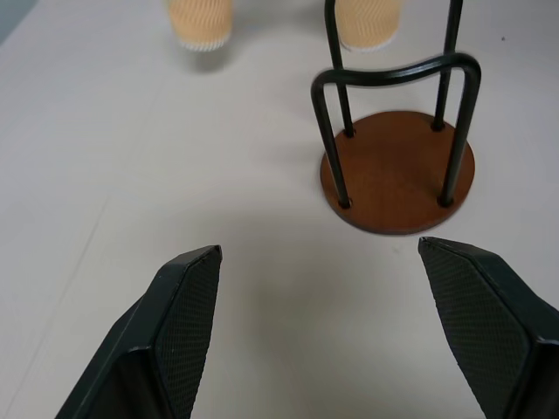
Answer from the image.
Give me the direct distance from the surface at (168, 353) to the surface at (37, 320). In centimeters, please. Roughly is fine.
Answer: Estimated: 27 cm.
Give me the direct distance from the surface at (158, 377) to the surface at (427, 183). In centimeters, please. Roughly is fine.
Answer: Estimated: 21 cm.
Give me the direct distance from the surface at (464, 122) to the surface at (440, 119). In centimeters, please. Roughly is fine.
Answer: Estimated: 9 cm.
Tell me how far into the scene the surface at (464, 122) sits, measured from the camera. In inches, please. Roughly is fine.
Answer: That's 6 in.
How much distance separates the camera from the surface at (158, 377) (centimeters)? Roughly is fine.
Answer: Somewhere near 6 cm.
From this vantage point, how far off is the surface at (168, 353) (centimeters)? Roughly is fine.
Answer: About 6 cm from the camera.
